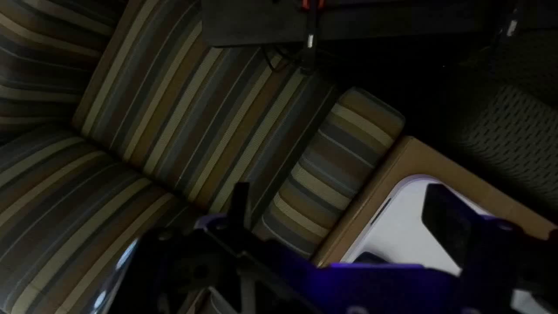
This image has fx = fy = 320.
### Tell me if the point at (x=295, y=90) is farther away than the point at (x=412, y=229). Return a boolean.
True

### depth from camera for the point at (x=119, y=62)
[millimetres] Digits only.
828

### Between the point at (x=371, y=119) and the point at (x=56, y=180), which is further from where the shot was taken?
point at (x=56, y=180)

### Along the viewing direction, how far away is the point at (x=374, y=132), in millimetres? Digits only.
576

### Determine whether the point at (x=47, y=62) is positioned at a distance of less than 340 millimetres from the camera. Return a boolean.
False

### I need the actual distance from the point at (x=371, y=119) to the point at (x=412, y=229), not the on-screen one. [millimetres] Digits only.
201

